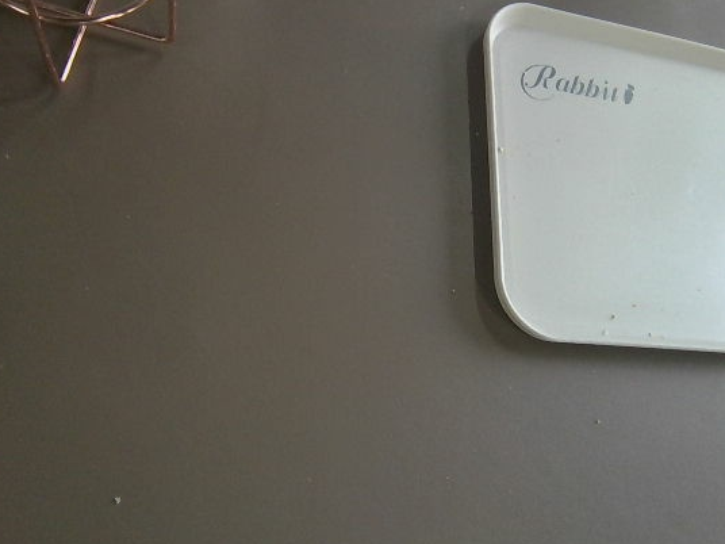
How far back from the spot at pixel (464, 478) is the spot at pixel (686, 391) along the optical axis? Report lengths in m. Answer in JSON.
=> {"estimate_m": 0.052}
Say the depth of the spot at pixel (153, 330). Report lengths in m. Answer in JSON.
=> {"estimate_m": 0.298}
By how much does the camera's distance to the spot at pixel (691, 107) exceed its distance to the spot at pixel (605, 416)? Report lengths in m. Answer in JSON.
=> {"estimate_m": 0.084}
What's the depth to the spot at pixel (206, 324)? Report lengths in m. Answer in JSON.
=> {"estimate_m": 0.305}
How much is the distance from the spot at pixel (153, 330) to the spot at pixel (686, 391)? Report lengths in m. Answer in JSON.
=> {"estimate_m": 0.303}
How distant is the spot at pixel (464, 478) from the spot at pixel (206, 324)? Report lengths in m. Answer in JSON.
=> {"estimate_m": 0.151}
